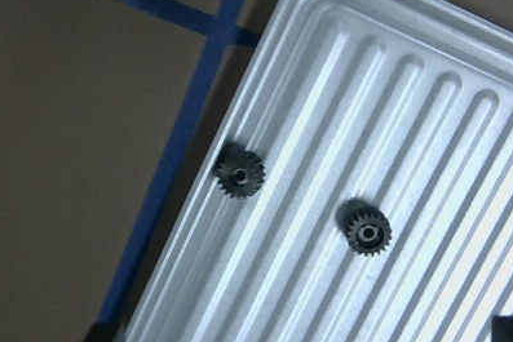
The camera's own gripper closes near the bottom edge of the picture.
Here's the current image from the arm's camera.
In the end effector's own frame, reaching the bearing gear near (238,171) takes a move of 22 mm left, 19 mm up and 123 mm forward.
